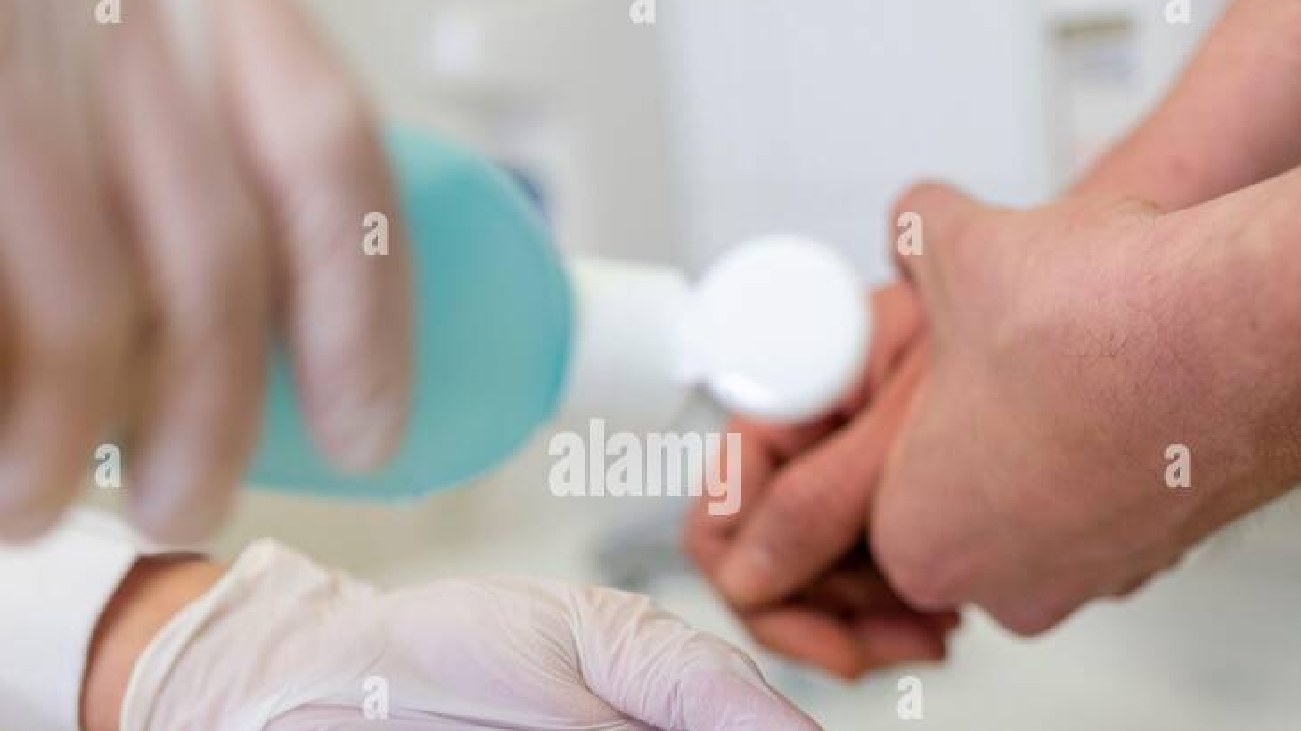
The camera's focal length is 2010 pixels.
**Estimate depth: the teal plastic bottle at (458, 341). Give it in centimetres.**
Roughly 35.9 cm

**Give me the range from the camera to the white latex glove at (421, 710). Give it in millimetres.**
Roughly 390 mm

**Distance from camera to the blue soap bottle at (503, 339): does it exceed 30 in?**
No

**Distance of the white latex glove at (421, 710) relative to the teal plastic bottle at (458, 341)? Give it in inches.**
Roughly 3.0 in

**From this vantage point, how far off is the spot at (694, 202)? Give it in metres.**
Roughly 0.830 m

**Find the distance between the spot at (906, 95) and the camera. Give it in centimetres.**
Roughly 75.5 cm

